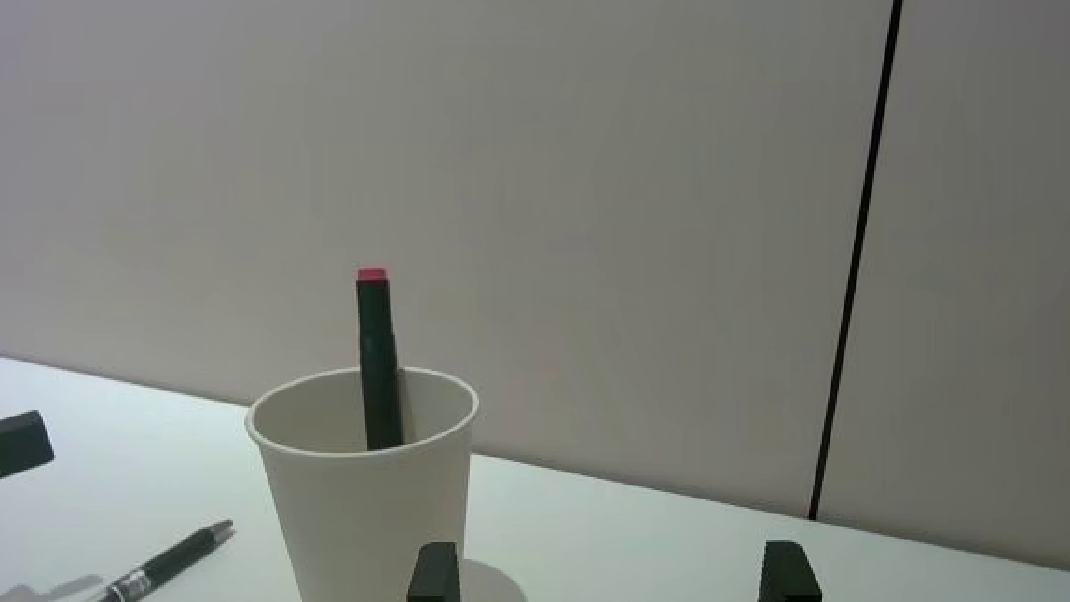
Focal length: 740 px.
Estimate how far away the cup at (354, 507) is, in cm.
27.8
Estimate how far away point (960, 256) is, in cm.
35.4
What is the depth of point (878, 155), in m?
0.350
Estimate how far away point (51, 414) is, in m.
0.544
